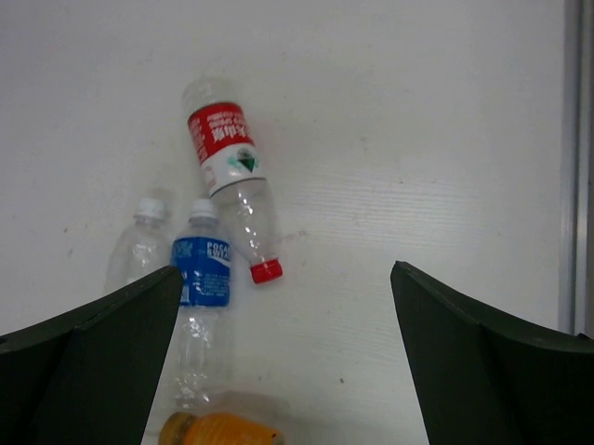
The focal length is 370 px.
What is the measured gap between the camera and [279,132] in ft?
1.43

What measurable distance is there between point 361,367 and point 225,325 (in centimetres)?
15.5

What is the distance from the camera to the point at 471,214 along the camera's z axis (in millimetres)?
409

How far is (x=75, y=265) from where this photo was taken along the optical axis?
1.409ft

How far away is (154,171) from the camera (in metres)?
0.44

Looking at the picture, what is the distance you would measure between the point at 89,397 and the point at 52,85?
51.4 cm

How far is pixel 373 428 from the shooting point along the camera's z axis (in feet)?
1.25

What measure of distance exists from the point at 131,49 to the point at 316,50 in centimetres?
23.7

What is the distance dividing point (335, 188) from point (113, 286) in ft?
0.91

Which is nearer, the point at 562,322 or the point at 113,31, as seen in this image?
the point at 562,322

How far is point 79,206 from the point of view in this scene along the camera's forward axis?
1.444 ft

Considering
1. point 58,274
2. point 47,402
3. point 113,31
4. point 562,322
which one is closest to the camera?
point 47,402

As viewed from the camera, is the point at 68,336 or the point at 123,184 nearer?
the point at 68,336

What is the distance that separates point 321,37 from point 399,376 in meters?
0.41

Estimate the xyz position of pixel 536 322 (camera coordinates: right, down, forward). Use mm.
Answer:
(258, 108, 388)

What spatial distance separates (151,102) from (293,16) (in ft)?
0.68

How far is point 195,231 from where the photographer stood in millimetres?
387

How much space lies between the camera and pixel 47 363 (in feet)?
0.24

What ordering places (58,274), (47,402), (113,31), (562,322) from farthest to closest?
(113,31)
(58,274)
(562,322)
(47,402)

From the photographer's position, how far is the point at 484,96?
16.85 inches

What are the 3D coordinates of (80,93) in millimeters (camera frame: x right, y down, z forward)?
(-275, -164, 464)

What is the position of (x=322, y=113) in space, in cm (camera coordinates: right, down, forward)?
(3.0, -12.9, 43.7)

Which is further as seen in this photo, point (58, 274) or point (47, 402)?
point (58, 274)
